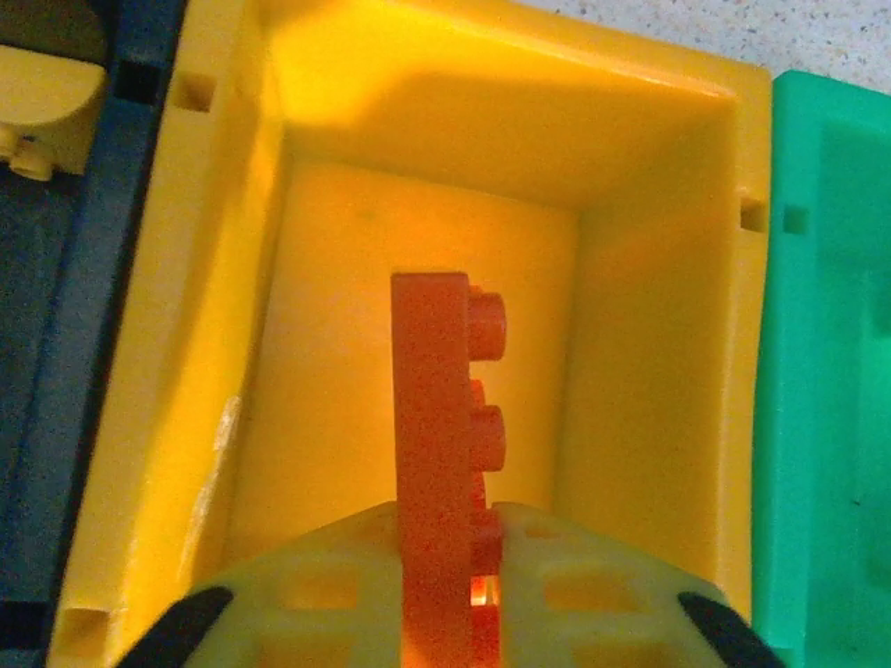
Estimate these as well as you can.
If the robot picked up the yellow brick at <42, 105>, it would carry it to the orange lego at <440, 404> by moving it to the right in the frame.
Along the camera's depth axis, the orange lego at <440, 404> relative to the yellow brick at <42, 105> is closer.
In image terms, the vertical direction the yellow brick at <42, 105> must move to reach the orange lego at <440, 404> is down.
